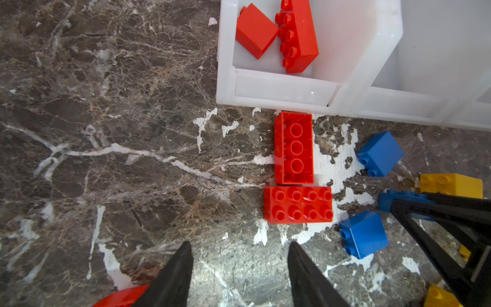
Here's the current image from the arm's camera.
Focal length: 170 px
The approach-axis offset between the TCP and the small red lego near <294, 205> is 2.4 inches.
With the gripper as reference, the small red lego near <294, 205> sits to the right.
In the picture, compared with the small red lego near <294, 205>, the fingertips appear lower.
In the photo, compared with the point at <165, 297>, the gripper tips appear higher.
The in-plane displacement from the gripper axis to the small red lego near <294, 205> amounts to 2.1 inches right and 1.0 inches down.
